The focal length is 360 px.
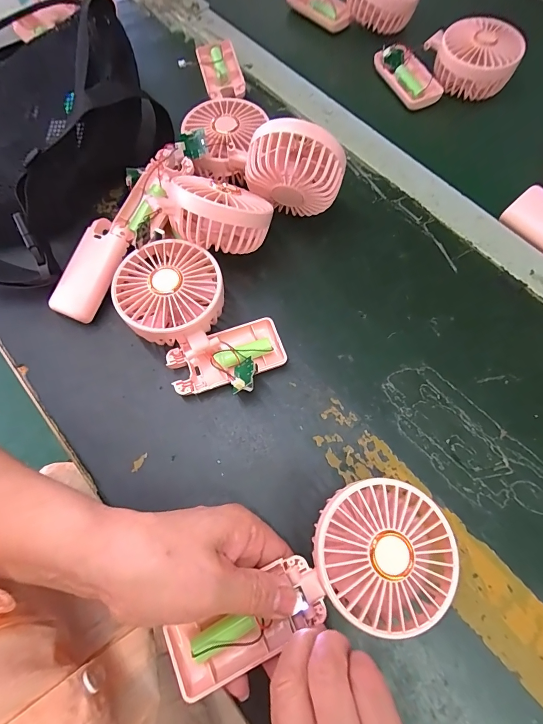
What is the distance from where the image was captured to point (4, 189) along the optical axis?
1.104ft

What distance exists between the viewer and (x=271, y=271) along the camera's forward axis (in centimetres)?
34.4

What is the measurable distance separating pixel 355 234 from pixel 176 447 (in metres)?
0.258

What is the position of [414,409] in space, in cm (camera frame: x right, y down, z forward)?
(11.8, 3.9, 29.9)

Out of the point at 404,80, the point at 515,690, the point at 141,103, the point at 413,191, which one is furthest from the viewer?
the point at 404,80

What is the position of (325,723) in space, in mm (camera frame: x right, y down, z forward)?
(24, 158, 159)

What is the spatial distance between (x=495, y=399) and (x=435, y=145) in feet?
1.036

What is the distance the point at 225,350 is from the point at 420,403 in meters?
0.166

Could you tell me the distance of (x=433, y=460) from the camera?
285mm

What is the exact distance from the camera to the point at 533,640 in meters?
0.243

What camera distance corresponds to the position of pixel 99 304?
0.319 metres

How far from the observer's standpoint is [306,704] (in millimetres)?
168

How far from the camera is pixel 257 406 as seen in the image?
30.2 cm

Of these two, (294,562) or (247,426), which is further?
(247,426)

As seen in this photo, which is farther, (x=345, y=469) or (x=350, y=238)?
(x=350, y=238)

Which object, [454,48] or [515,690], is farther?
[454,48]

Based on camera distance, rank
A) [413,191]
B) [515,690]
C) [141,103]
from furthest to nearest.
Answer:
[413,191]
[141,103]
[515,690]

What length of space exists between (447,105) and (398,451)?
392 mm

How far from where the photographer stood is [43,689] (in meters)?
0.184

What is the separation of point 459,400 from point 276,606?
209 mm

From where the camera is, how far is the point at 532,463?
28.2 centimetres

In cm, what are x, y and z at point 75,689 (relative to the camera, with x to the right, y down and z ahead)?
(-10.5, 17.6, 19.5)

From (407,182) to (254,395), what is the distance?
27.0 centimetres
